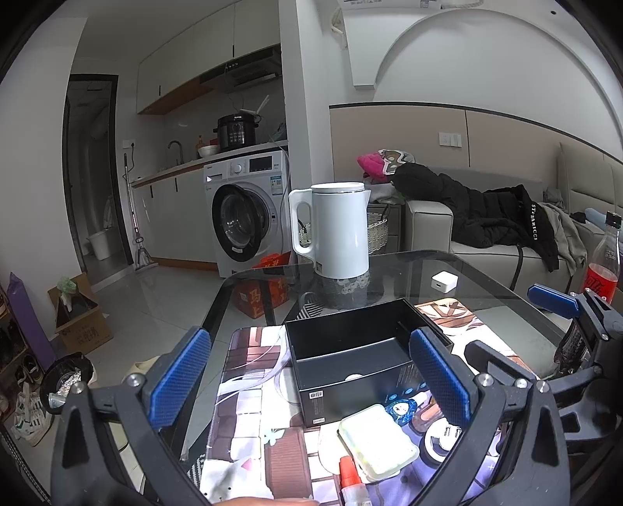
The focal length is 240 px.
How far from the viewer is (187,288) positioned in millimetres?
1582

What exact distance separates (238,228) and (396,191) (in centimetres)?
101.7

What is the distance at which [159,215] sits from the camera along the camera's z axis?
6.154ft

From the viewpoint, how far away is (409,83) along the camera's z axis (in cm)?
132.0

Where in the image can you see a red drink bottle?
(604,265)

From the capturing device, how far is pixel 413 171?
43.65 inches

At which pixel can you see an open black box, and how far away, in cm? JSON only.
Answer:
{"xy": [352, 352], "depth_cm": 32.9}

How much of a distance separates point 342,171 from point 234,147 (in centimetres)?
80.0

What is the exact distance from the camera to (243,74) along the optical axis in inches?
56.97

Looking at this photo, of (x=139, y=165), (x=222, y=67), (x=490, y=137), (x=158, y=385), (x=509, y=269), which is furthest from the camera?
(x=139, y=165)

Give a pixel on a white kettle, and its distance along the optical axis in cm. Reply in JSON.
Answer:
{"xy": [339, 230], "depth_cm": 55.3}

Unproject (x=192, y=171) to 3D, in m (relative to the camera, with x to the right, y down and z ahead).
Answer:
(-0.895, -0.666, 1.571)

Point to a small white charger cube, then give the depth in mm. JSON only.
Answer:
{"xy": [444, 280], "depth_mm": 471}

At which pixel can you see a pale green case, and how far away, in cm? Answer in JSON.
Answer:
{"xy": [378, 440], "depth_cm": 17.3}

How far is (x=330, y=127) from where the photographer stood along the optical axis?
1.61 metres

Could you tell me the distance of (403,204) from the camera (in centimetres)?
129.5

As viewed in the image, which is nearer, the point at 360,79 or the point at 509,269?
the point at 509,269

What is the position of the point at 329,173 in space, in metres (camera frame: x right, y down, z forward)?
(0.141, -0.612, 1.636)

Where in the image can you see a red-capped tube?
(349,473)

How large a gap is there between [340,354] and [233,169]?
4.367ft

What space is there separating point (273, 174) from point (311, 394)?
1264 millimetres

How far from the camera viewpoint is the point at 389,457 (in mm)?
152

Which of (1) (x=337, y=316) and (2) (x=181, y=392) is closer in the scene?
(2) (x=181, y=392)
